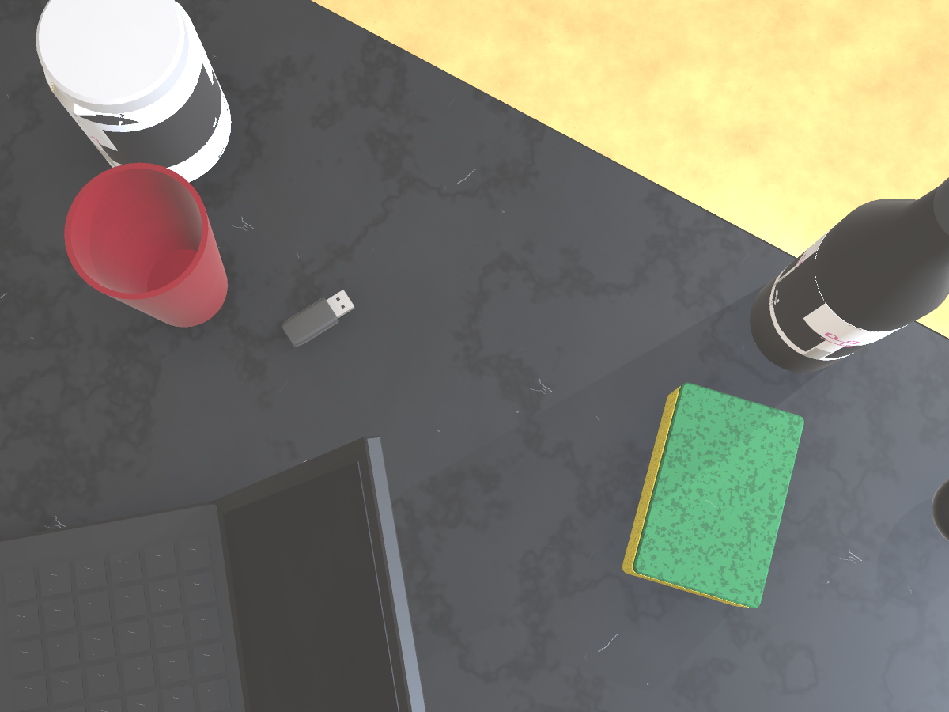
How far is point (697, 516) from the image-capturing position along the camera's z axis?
1.961 ft

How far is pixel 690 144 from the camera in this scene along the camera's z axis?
1.328 m

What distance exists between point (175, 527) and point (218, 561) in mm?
31

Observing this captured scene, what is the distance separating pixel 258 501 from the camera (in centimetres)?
56.6

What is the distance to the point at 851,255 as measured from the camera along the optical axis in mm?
513

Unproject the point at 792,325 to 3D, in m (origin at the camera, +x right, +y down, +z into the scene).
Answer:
(0.170, -0.016, 0.596)

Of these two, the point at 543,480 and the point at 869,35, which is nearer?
the point at 543,480

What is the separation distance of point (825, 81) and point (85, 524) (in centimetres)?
106.1

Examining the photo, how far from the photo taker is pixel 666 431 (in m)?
0.618

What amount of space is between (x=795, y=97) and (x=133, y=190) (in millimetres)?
982

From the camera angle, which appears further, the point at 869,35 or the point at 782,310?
the point at 869,35

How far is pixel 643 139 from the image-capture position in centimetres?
132.7

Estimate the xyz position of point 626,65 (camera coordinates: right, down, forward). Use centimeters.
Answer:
(18.3, -35.0, 134.5)

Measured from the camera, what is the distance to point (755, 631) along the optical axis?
0.628 meters

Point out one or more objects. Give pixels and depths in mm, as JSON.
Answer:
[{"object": "plug", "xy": [316, 318], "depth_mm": 643}, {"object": "sponge", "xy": [714, 495], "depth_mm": 600}]

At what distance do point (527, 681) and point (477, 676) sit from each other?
28mm

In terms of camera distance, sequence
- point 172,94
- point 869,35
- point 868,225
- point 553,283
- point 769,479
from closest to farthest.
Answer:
point 868,225 → point 172,94 → point 769,479 → point 553,283 → point 869,35

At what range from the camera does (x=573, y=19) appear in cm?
135.3
